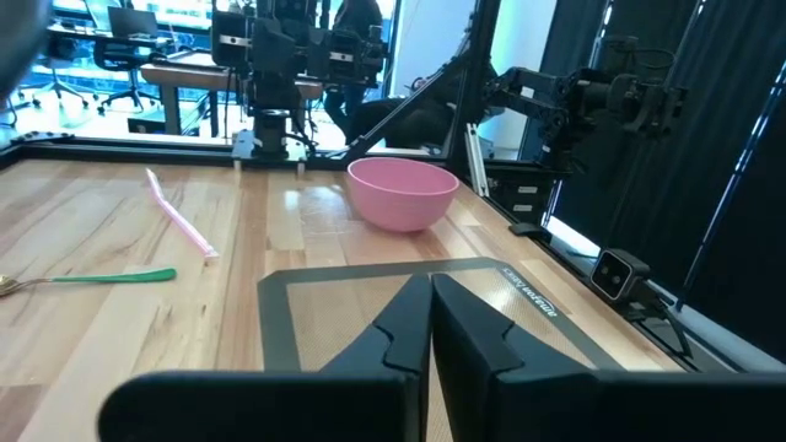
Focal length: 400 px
Please say distance from gripper finger tip until the spoon.
1) 374 mm
2) 760 mm
3) 184 mm
4) 1544 mm
Answer: 1
I need to know whether the bowl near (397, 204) is less than 200 mm from the hand's fingertips.
1) Yes
2) No
Answer: 2
